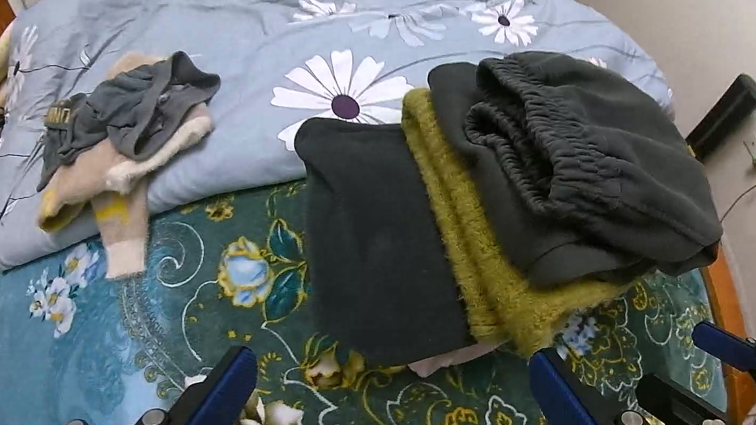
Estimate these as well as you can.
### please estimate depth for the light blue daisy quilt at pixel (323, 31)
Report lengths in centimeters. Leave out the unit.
45.5

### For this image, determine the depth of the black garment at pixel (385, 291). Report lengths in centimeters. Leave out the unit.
21.6

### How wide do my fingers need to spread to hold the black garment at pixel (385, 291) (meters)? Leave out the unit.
0.093

